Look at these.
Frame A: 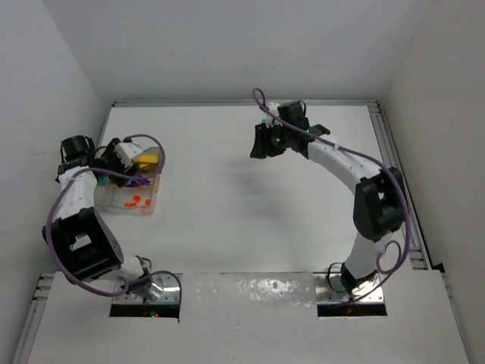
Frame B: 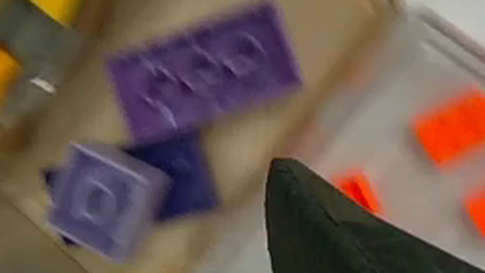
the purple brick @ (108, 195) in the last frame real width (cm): 4.0
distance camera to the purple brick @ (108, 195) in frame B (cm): 25.5
